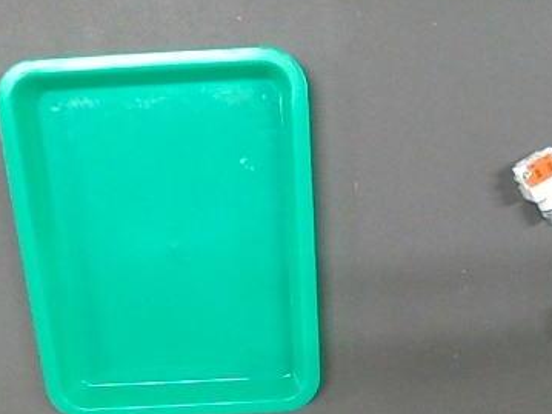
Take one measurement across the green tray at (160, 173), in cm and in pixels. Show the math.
True size ≈ 26.2 cm
Edges: (20, 243), (313, 226)
Size in pixels = √((313 - 20)² + (243 - 226)²) = 293 px
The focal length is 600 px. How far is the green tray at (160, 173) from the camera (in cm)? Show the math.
Distance = focal length · true size / size in pixels = 600 · 26.2 / 293 = 53.7 cm
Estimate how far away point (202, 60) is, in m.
0.496
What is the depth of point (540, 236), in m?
0.562
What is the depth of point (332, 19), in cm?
50.9
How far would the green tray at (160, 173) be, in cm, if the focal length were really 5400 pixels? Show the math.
Distance = focal length · true size / size in pixels = 5400 · 26.2 / 293 = 482.9 cm
